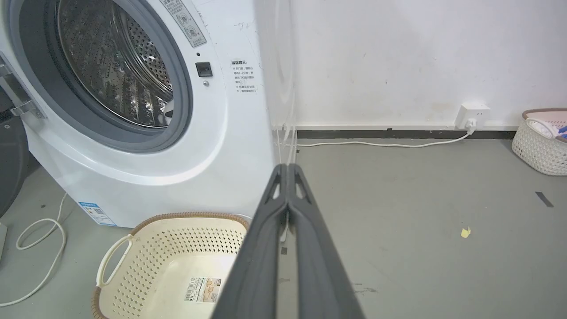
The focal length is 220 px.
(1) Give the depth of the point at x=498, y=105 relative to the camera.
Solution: About 0.796 metres from the camera.
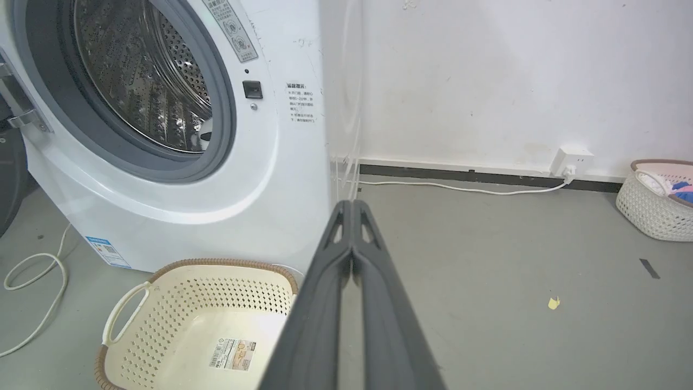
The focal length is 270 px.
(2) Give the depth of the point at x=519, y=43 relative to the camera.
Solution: About 0.679 metres from the camera.
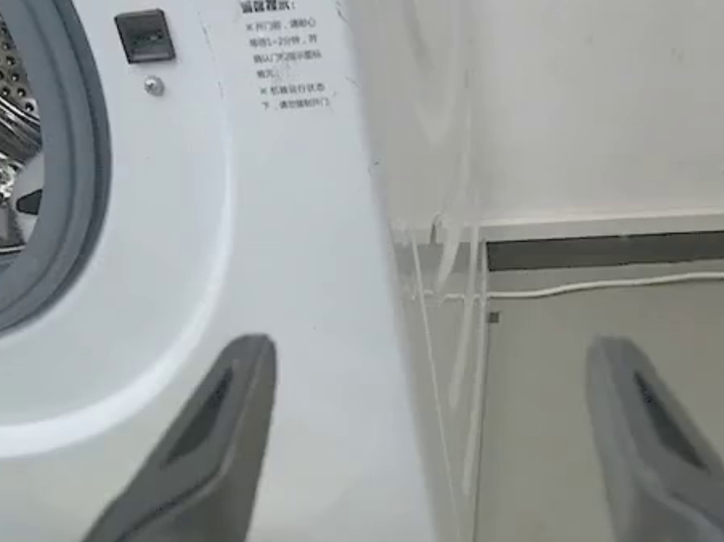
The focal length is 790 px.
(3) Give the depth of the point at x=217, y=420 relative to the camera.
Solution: About 0.096 metres from the camera.
